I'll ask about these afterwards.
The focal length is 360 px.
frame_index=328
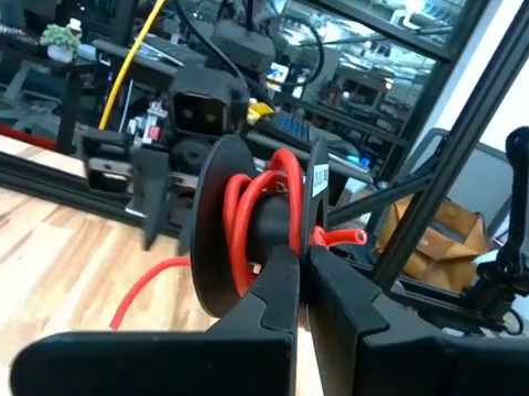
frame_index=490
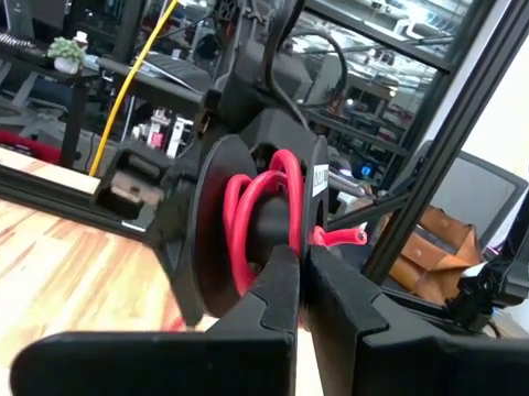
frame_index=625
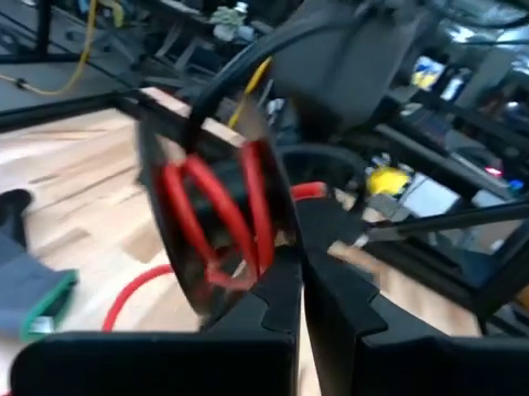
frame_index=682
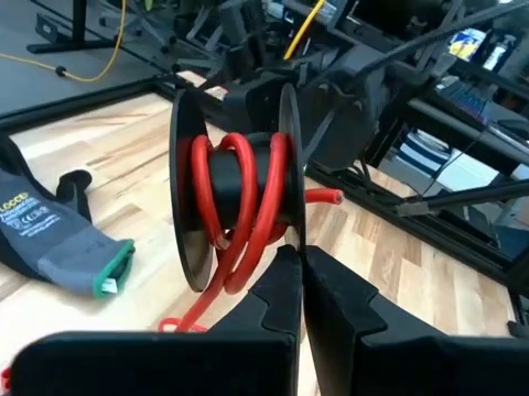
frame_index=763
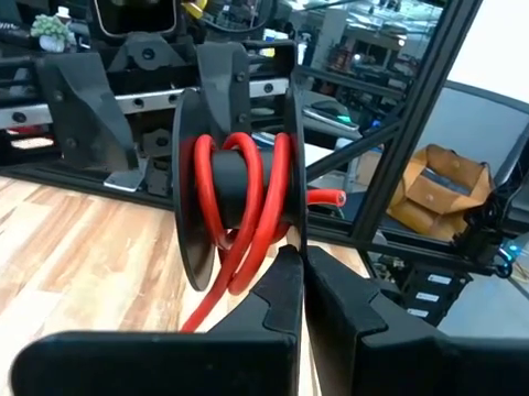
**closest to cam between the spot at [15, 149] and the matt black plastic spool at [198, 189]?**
matt black plastic spool at [198, 189]

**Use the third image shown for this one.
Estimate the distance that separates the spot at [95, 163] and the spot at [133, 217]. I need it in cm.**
12.1

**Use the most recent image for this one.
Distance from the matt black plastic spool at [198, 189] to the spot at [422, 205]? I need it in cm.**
150.7

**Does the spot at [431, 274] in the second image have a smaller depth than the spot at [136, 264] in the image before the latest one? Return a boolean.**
False

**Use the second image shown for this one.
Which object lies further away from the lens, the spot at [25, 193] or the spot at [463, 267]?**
spot at [463, 267]

